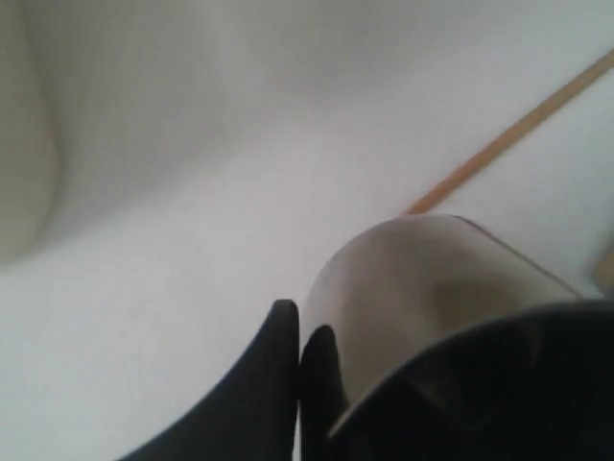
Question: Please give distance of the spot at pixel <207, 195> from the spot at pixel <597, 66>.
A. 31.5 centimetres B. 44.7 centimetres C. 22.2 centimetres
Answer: C

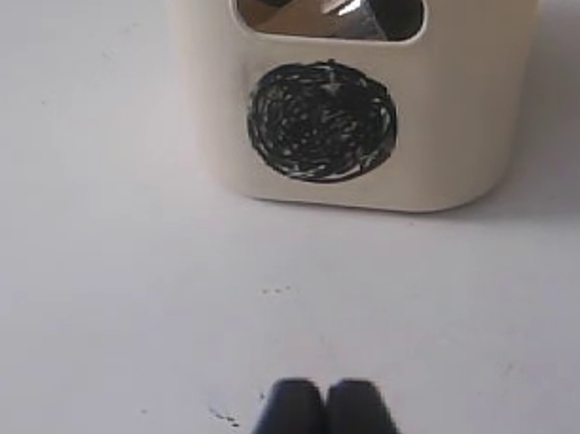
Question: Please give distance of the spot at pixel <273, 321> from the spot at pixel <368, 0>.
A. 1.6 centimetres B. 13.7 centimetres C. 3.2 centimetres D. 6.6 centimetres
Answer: B

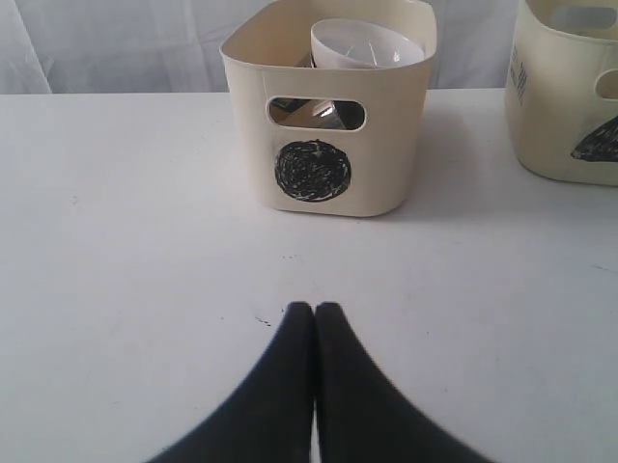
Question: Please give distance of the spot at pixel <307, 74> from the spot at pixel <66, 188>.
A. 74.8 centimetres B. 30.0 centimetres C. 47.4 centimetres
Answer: B

